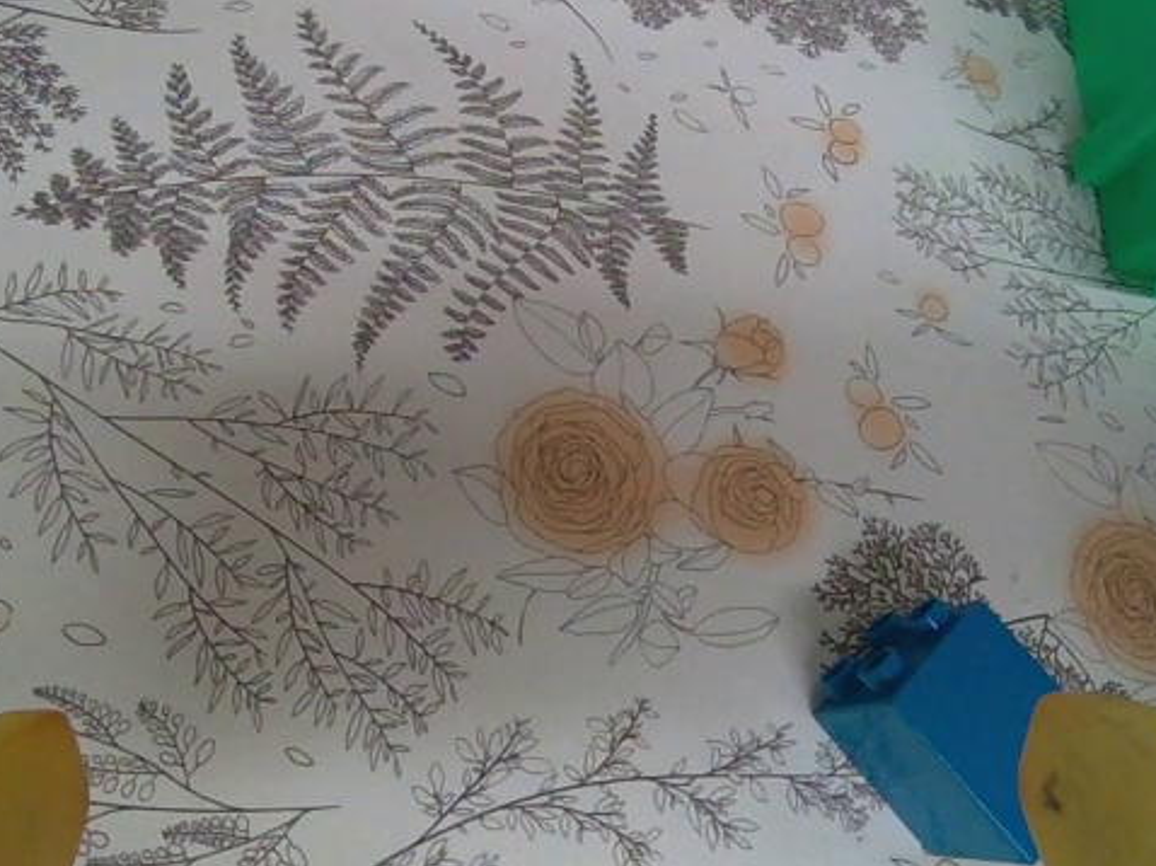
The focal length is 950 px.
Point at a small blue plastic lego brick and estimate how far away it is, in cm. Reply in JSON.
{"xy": [929, 707], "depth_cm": 17.9}
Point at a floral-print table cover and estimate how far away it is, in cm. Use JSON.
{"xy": [405, 306], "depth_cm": 22.1}
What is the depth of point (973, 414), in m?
0.245
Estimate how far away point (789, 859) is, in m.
0.193
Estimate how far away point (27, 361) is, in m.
0.197
